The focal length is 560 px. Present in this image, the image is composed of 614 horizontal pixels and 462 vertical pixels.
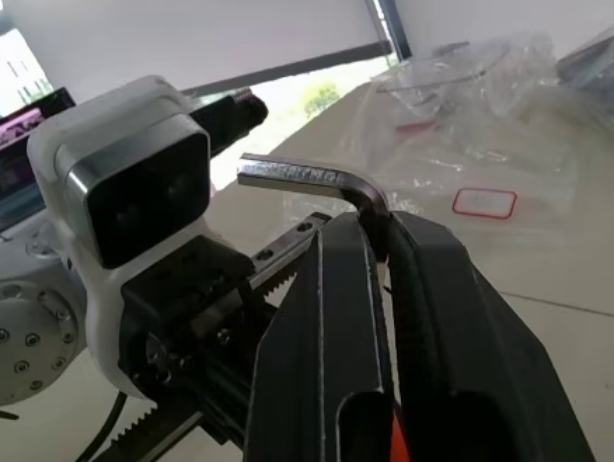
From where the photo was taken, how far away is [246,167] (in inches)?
5.34

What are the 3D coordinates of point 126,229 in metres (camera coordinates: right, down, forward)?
(-0.052, -0.001, 0.161)

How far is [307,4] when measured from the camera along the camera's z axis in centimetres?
107.8

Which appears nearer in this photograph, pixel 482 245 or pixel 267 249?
pixel 267 249

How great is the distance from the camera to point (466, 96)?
1.948 feet

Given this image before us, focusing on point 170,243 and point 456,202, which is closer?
point 170,243

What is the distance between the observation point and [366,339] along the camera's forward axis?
2.58 inches

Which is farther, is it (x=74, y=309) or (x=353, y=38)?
(x=353, y=38)

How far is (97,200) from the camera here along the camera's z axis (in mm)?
147

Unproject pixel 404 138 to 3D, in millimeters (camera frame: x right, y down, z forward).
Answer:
(108, -102, 611)

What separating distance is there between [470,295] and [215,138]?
0.119 meters

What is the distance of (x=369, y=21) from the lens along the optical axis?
1.036m

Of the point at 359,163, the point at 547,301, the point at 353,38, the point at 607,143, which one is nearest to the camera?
the point at 547,301

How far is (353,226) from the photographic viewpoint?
9.1 cm

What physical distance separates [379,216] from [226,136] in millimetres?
91

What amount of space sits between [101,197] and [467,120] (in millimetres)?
489

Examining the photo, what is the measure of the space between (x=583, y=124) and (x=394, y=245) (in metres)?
0.474

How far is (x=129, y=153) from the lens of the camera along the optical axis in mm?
149

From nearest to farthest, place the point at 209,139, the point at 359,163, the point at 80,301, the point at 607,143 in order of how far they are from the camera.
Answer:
the point at 209,139, the point at 80,301, the point at 607,143, the point at 359,163

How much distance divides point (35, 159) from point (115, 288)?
0.047 meters

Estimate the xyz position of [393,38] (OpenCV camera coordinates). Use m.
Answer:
(0.162, -0.360, 1.027)

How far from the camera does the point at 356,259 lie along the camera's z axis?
7.9cm

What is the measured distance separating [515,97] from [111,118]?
0.492 meters
